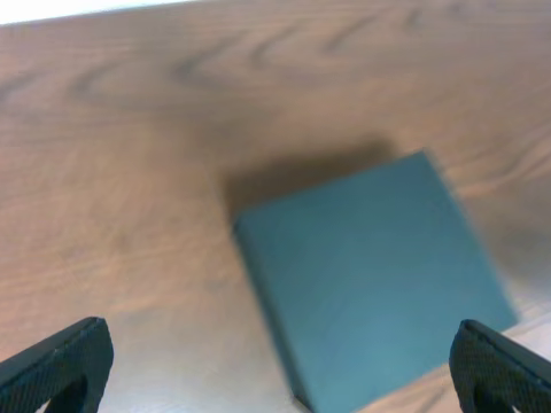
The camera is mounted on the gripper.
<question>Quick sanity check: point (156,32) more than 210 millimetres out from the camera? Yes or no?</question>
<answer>yes</answer>
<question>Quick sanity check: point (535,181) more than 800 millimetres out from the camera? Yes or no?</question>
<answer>no</answer>
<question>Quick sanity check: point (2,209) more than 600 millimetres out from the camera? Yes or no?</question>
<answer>no</answer>
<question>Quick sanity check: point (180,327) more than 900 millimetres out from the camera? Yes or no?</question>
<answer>no</answer>
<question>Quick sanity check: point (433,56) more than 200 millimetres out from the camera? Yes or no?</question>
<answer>yes</answer>
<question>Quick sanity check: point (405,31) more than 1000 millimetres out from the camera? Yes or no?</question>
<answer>no</answer>
